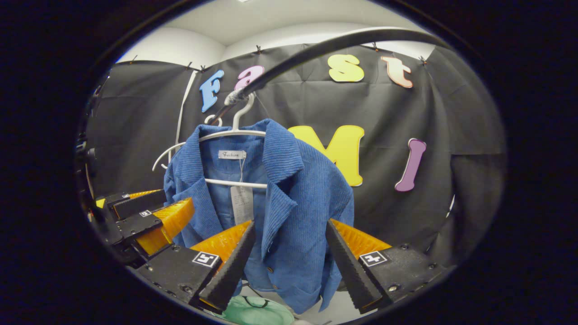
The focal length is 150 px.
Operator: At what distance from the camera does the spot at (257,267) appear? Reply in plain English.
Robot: The camera is 0.287 m from the spot at (257,267).
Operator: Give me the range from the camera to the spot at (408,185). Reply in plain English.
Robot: Close to 0.506 m.
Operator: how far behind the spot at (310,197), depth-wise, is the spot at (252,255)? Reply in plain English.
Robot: The spot at (252,255) sits 0.081 m further back.
